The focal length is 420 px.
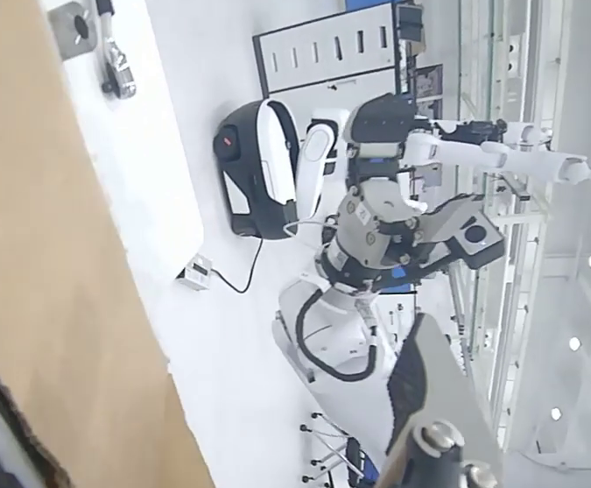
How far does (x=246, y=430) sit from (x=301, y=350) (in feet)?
7.241

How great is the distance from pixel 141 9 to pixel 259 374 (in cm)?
247.6

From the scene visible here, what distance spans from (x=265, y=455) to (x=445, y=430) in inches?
116.71

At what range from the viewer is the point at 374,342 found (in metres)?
0.452

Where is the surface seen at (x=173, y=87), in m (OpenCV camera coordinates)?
(-0.528, -0.688, 1.844)

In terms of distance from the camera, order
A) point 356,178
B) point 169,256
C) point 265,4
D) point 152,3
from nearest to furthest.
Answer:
point 356,178 < point 169,256 < point 152,3 < point 265,4

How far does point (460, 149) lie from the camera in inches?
76.75

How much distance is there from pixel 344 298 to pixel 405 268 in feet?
0.203

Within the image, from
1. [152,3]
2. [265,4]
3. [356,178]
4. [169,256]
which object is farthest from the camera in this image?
[265,4]

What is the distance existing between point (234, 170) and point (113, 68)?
1744 mm

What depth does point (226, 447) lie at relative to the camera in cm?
210.5

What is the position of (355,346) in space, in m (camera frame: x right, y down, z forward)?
(0.063, 0.108, 0.450)

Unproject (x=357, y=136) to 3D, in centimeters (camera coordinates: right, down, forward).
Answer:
(5.0, -8.9, 38.2)

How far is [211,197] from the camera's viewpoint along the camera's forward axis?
2.148 meters

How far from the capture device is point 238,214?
2.295 metres

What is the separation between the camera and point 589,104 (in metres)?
6.681

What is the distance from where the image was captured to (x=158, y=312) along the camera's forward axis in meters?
1.547

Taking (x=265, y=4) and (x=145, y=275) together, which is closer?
(x=145, y=275)

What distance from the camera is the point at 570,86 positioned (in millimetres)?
6675

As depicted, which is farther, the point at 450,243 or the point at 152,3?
the point at 152,3

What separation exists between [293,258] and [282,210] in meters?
1.531

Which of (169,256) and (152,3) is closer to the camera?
(169,256)

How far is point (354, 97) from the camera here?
9.527 ft
